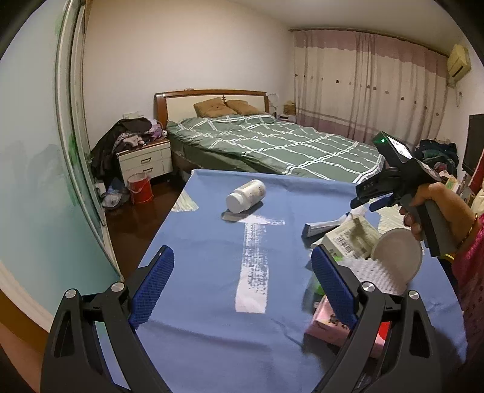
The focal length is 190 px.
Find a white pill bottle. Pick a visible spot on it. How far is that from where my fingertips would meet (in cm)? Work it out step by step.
Where the fingertips would meet: pixel (239, 248), depth ≈ 13.1 cm
White pill bottle: pixel (246, 195), depth ≈ 35.9 cm
Ahead = object depth - fingertip depth = 35.9 - 13.1 = 22.8 cm
Right of the fingertips ≈ 1.2 cm
Down from the fingertips ≈ -4.2 cm
Distance = √(ahead² + right² + down²) = √(22.8² + 1.2² + (-4.2)²) = 23.2 cm
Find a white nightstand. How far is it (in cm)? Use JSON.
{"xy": [152, 158], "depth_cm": 175.5}
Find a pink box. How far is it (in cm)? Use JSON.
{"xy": [325, 326], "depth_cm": 14.6}
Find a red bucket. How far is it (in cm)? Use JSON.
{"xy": [138, 182], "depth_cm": 157.1}
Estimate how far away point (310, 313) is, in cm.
19.2
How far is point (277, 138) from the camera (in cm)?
166.9
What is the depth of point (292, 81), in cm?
298.6
